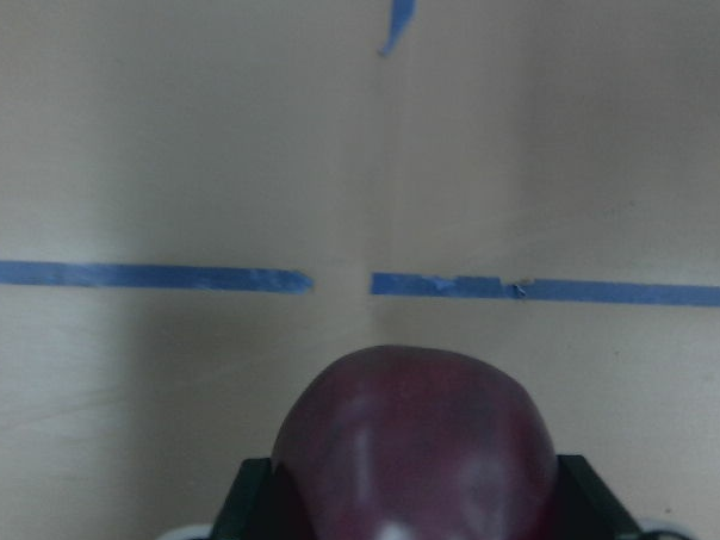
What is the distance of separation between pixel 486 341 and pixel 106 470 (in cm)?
17.8

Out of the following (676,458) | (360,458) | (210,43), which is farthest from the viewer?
(676,458)

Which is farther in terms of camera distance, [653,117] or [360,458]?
[653,117]

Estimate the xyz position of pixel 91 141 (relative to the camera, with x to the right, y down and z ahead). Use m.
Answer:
(-0.110, -0.053, 0.229)

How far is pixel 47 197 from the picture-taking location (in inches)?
9.03

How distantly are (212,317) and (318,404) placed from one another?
107mm

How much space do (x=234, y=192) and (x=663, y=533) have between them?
19.1cm

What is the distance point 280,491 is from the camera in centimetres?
14.3

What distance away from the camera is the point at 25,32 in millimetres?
223

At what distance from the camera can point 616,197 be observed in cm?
25.0

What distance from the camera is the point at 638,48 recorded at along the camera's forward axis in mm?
245

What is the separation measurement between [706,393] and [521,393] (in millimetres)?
156

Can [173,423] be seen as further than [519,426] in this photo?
Yes

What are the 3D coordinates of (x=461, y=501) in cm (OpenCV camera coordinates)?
(2.2, 5.0, 11.7)

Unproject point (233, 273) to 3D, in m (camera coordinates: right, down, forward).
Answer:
(-0.055, 0.002, 0.239)

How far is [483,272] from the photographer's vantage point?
0.248 m

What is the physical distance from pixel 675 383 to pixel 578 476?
161 millimetres

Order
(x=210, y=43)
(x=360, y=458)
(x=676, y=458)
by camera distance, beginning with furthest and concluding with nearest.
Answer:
(x=676, y=458), (x=210, y=43), (x=360, y=458)

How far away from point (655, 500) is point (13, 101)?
1.114ft

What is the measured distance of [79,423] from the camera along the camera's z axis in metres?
0.240

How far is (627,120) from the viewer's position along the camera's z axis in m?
0.247

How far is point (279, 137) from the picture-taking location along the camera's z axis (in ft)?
0.771

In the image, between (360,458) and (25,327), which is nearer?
(360,458)
